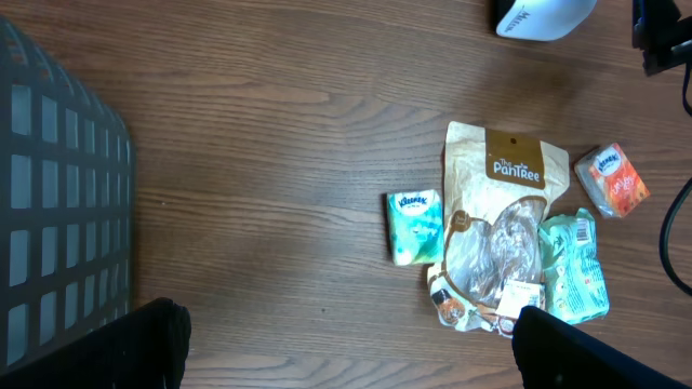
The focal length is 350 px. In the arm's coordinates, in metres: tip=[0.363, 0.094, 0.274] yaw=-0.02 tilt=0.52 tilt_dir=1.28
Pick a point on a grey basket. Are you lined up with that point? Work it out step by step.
Grey basket: pixel (66, 144)
Going straight down, the gripper lands at: (305, 238)
Gap right in the picture ≈ -0.144 m
Gap up in the picture ≈ 0.066 m
Picture right, in the arm's axes = (cos(yaw), sin(yaw)) = (cos(-0.02), sin(-0.02)) = (1.000, -0.020)
Picture up, in the arm's axes = (-sin(yaw), cos(yaw)) = (0.020, 1.000)
Move = gap right × picture right + gap up × picture up = -0.144 × (1.000, -0.020) + 0.066 × (0.020, 1.000) = (-0.143, 0.069) m
New position = tip + move = (0.363, 0.094) + (-0.143, 0.069) = (0.220, 0.163) m
Length of the move = √((-0.143)² + 0.069²) = 0.159 m
Lined up (within 0.02 m)? 0.159 ≥ 0.02, so no
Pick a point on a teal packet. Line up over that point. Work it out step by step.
Teal packet: pixel (577, 303)
Going straight down, the gripper lands at: (305, 238)
Gap right in the picture ≈ 0.299 m
Gap up in the picture ≈ -0.070 m
Picture right, in the arm's axes = (cos(yaw), sin(yaw)) = (cos(-0.02), sin(-0.02)) = (1.000, -0.020)
Picture up, in the arm's axes = (-sin(yaw), cos(yaw)) = (0.020, 1.000)
Move = gap right × picture right + gap up × picture up = 0.299 × (1.000, -0.020) + (-0.070) × (0.020, 1.000) = (0.298, -0.076) m
New position = tip + move = (0.363, 0.094) + (0.298, -0.076) = (0.661, 0.018) m
Length of the move = √(0.298² + (-0.076)²) = 0.308 m
Lined up already (within 0.02 m)? 0.308 ≥ 0.02, so no
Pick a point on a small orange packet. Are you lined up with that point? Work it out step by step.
Small orange packet: pixel (613, 185)
Going straight down, the gripper lands at: (305, 238)
Gap right in the picture ≈ 0.350 m
Gap up in the picture ≈ 0.062 m
Picture right, in the arm's axes = (cos(yaw), sin(yaw)) = (cos(-0.02), sin(-0.02)) = (1.000, -0.020)
Picture up, in the arm's axes = (-sin(yaw), cos(yaw)) = (0.020, 1.000)
Move = gap right × picture right + gap up × picture up = 0.350 × (1.000, -0.020) + 0.062 × (0.020, 1.000) = (0.351, 0.055) m
New position = tip + move = (0.363, 0.094) + (0.351, 0.055) = (0.714, 0.149) m
Length of the move = √(0.351² + 0.055²) = 0.355 m
Lined up (within 0.02 m)? 0.355 ≥ 0.02, so no
